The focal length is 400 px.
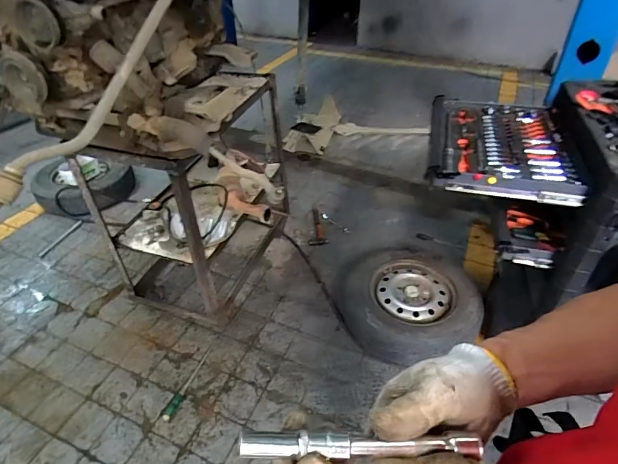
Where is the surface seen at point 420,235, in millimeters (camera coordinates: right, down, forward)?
(633, 23, 2284)

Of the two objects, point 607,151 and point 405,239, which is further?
point 405,239

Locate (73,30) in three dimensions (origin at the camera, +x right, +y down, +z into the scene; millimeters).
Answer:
(-585, -500, 993)

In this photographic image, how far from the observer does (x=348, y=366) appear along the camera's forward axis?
1.663 m

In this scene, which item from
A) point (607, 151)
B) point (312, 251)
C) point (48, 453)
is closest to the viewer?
point (607, 151)

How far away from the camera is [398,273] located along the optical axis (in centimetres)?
184.7

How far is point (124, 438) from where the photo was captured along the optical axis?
57.05 inches

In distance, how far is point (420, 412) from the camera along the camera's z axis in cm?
30.8

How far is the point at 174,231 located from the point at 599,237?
148.0 centimetres

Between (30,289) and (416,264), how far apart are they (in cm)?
191.2

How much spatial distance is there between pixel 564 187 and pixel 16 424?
79.11 inches

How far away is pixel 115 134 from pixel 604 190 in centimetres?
137.7

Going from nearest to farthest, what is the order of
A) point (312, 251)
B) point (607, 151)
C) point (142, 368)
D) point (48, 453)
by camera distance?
point (607, 151) → point (48, 453) → point (142, 368) → point (312, 251)

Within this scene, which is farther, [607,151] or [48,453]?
[48,453]

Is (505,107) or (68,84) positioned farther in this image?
(505,107)

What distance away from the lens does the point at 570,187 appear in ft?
3.536

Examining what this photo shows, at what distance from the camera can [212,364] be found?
1684 mm

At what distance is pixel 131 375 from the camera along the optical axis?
5.408 feet

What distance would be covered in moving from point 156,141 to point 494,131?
1.105m

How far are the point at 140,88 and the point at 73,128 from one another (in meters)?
0.295

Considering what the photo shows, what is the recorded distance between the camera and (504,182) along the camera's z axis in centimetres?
112.6

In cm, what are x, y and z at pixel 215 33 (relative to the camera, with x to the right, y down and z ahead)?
(-38.5, -82.0, 165.5)

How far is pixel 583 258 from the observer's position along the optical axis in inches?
43.19
